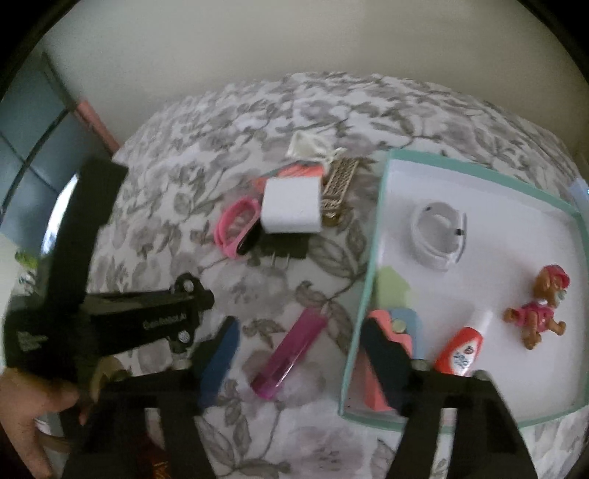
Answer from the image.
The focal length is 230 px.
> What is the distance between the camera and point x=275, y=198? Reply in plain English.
Point x=275, y=198 lies at roughly 161 mm from the camera.
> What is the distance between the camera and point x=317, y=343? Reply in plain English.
Point x=317, y=343 lies at roughly 165 mm from the camera.
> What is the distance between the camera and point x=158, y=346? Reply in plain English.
Point x=158, y=346 lies at roughly 192 mm from the camera.
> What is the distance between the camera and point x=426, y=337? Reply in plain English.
Point x=426, y=337 lies at roughly 143 mm from the camera.
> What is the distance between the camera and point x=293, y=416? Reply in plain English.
Point x=293, y=416 lies at roughly 143 mm from the camera.
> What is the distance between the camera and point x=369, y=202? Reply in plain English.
Point x=369, y=202 lies at roughly 207 mm from the camera.
